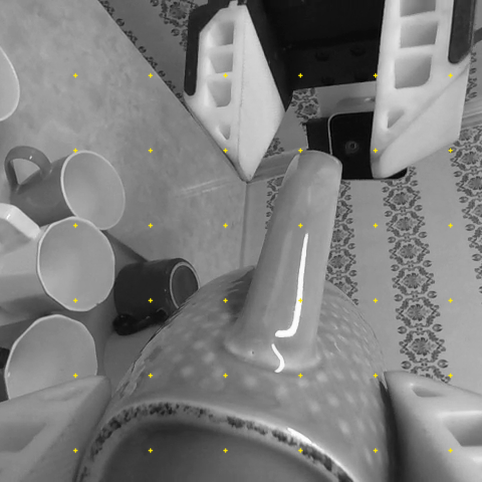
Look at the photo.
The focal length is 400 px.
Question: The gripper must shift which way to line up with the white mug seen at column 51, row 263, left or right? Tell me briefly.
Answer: For the white mug seen at column 51, row 263, it's left.

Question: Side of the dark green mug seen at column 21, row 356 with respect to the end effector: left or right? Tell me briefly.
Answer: Left, no doubt.

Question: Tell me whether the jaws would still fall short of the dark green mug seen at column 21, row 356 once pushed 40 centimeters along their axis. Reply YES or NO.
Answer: NO

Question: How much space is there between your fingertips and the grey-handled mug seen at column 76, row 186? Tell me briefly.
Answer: Around 38.9 centimeters, I'd say.

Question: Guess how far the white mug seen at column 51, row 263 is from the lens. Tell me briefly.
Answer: Around 37.6 centimeters.

